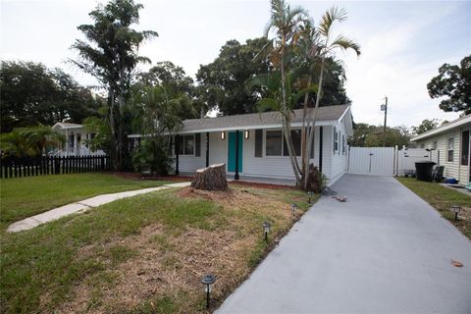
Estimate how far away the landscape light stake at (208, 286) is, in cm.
211.1
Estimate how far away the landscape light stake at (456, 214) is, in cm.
476.6
